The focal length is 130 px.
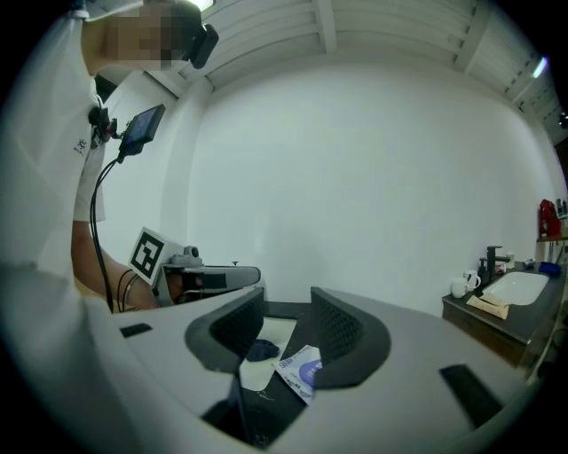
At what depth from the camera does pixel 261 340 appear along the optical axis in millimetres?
441

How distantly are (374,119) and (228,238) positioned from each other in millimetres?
1077

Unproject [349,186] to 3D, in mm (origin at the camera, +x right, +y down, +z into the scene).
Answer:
(296, -171, 564)

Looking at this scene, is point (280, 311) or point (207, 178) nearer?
point (280, 311)

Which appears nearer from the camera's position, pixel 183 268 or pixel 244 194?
pixel 183 268

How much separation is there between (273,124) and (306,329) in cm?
103.6

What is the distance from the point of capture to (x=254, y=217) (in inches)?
26.97

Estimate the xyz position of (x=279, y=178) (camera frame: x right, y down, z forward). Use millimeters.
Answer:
(-26, -235, 670)

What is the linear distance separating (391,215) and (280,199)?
1.718ft

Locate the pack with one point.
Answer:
(299, 369)

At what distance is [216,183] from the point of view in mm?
801

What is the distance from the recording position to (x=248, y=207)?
70.4cm

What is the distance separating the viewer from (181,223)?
812 mm

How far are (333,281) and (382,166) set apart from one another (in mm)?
585

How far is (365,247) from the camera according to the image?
51.4cm

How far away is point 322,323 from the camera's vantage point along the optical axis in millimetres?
85

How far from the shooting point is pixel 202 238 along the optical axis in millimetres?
785

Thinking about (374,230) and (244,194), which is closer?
(374,230)
